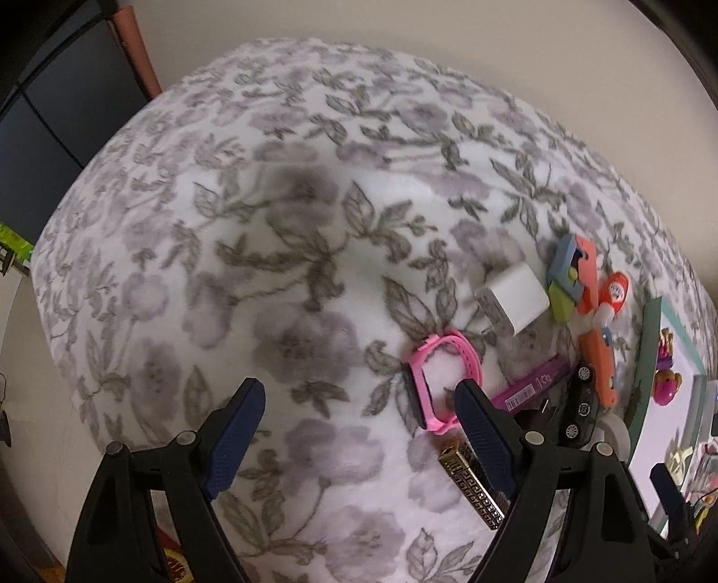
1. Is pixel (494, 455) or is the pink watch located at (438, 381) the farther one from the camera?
pink watch located at (438, 381)
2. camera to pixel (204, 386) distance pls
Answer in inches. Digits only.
7
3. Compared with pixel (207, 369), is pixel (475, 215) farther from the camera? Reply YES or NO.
YES
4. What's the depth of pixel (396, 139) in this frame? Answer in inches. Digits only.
10
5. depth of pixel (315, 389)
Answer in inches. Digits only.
7
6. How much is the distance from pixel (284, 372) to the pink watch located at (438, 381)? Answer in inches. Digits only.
4
